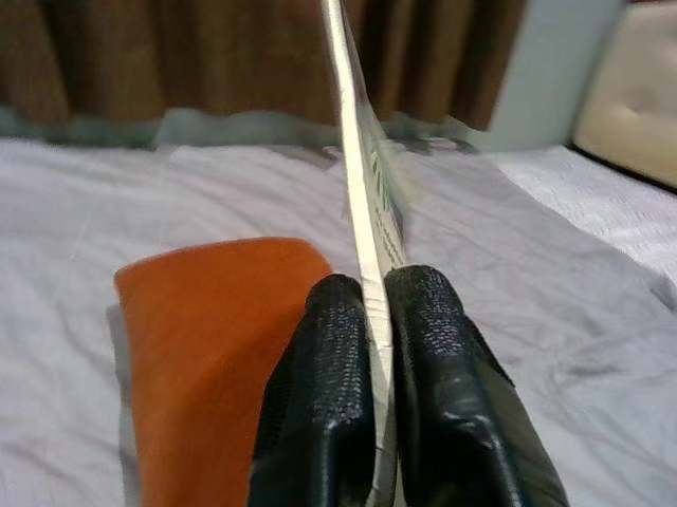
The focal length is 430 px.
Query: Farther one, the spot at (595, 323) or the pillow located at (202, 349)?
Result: the spot at (595, 323)
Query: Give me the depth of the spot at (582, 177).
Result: about 1047 millimetres
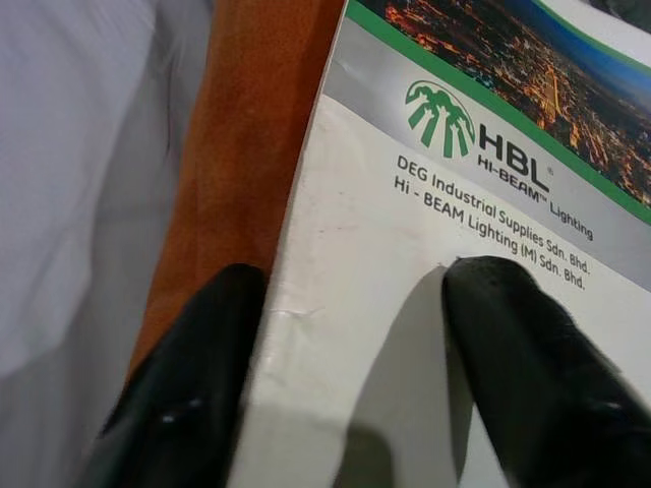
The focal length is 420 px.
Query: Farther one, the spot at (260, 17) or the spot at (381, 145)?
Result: the spot at (260, 17)
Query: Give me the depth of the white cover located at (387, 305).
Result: about 91 millimetres
